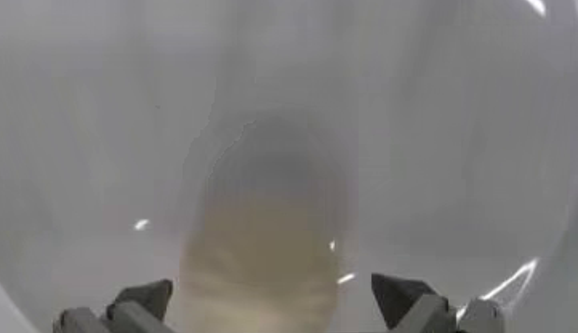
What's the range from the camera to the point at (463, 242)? Roughly 29.3 centimeters
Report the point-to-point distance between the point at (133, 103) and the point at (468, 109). Roughly 17.6 centimeters
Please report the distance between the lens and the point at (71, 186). Roughly 26.0 centimeters
